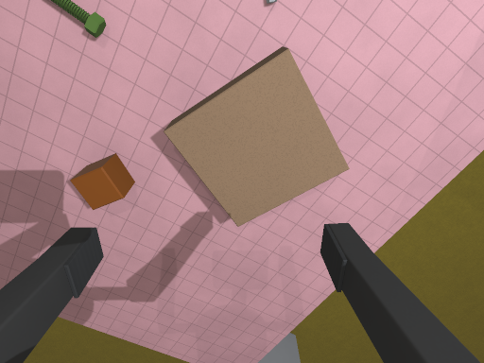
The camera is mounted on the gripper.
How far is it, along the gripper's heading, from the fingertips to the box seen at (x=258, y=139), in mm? ~96 mm
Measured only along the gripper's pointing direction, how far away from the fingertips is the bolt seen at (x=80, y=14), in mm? ~118 mm
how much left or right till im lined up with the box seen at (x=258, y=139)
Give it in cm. right: 2.8 cm
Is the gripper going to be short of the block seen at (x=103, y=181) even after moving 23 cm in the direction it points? no
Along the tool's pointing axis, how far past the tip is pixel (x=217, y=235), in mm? ~133 mm
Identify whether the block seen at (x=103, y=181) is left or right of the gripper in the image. left
